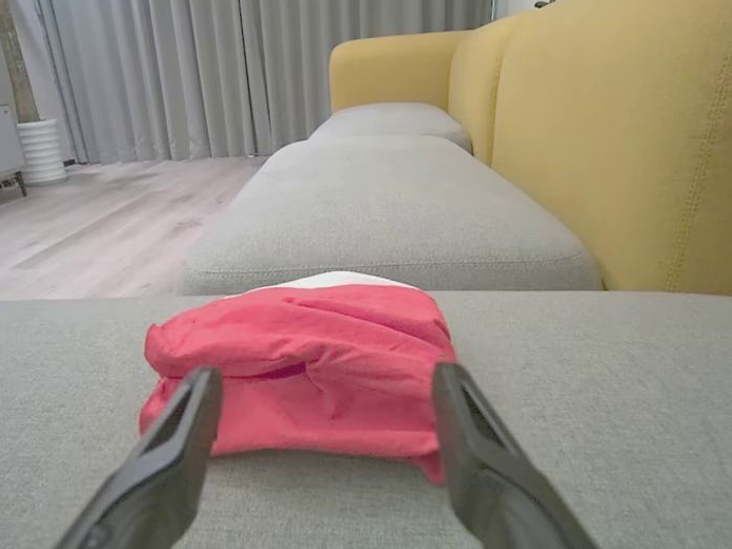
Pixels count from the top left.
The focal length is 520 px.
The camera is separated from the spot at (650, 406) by 12 in.
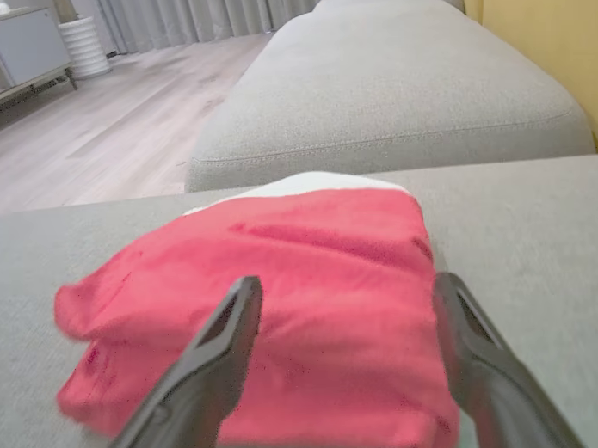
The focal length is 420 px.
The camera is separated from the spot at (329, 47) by 33 in.
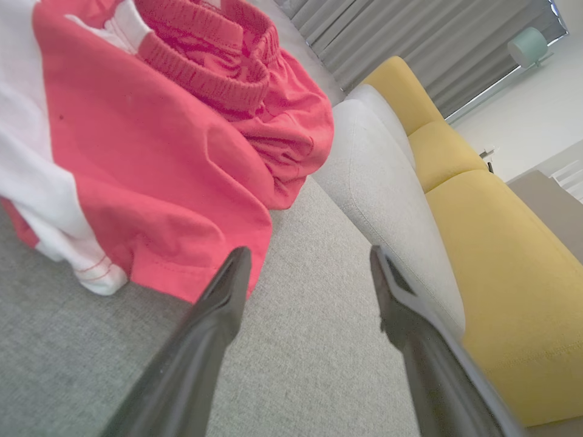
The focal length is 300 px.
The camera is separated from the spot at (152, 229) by 5 in.
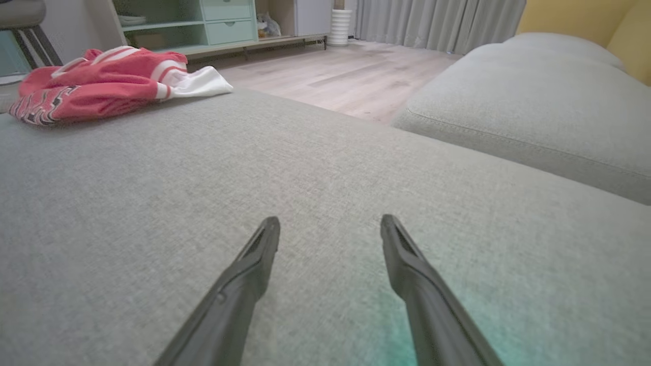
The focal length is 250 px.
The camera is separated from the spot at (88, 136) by 9 in.
